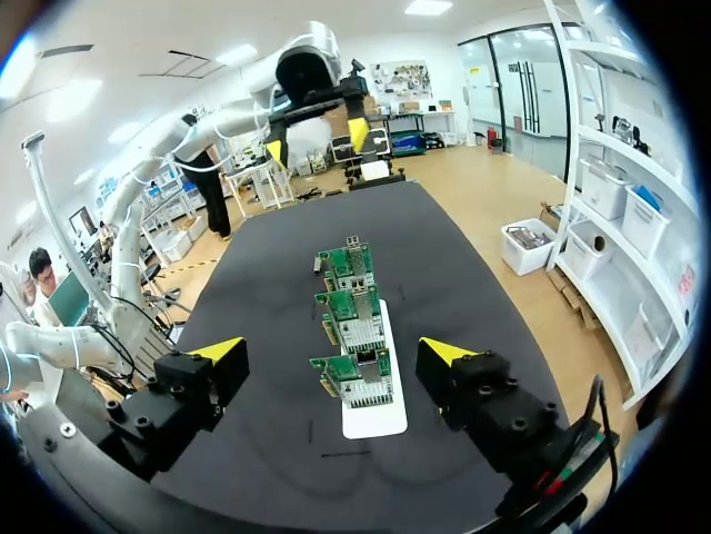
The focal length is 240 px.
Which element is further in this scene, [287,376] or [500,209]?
[500,209]

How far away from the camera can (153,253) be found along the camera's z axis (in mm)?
2985

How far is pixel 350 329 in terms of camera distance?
0.264m

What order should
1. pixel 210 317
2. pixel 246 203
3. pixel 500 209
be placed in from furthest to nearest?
1. pixel 246 203
2. pixel 500 209
3. pixel 210 317

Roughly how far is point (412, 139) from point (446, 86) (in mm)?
1367

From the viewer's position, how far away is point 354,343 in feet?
0.913

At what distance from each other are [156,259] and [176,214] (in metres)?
1.551

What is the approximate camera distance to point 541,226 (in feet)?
3.910

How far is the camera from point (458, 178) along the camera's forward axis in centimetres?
250.4

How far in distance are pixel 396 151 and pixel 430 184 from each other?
1.351 metres

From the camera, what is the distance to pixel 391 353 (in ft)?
1.031

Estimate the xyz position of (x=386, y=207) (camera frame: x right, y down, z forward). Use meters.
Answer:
(0.129, -0.156, 0.672)

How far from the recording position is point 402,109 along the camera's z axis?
3.402 m

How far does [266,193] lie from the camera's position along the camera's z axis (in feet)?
9.427

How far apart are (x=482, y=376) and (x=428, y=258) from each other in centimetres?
42.2

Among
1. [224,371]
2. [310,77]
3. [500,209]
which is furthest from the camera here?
[500,209]

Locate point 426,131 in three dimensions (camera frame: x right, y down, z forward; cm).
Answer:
(155.9, -239.2, 370.0)

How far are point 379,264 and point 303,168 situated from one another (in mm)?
3360

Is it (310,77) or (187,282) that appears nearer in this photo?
(310,77)

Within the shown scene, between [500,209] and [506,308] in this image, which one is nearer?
[506,308]

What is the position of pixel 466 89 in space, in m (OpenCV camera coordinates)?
(2.309, -3.187, 3.049)

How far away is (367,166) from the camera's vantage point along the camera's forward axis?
2157mm

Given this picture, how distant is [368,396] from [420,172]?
3.117m
